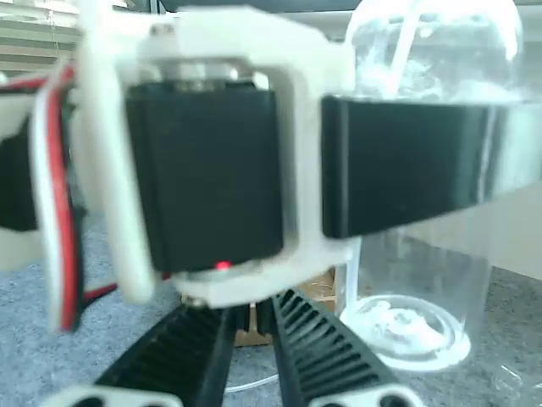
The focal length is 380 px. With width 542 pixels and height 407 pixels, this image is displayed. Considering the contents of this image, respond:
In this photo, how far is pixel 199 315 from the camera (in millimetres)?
101

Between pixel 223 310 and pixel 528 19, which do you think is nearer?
pixel 223 310

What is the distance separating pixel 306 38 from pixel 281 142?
0.057ft

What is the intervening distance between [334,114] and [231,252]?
0.029 m

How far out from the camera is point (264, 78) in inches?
2.55

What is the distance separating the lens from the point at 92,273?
1.335 feet

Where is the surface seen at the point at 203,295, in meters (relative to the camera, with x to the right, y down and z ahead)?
(-0.014, 0.017, 0.070)

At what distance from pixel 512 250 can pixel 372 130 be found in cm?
43.9

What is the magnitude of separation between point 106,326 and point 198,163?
0.321 meters

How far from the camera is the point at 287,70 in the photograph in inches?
2.45

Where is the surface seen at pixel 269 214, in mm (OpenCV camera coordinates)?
(-2, 2, 68)

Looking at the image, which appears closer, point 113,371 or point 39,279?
point 113,371

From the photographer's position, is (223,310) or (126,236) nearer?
(126,236)

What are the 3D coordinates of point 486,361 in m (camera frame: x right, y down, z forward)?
(0.164, 0.125, 0.305)

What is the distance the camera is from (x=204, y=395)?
0.078 metres

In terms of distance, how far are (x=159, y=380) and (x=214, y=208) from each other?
1.59 inches

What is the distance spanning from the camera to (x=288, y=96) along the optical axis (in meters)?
0.064

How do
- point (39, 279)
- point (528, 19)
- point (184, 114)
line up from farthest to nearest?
point (39, 279), point (528, 19), point (184, 114)

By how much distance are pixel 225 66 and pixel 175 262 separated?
34mm

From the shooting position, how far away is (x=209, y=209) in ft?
0.211

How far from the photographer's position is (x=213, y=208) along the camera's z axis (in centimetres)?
6.4

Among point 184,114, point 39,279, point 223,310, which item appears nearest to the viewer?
point 184,114

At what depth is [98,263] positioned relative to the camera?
0.427 metres
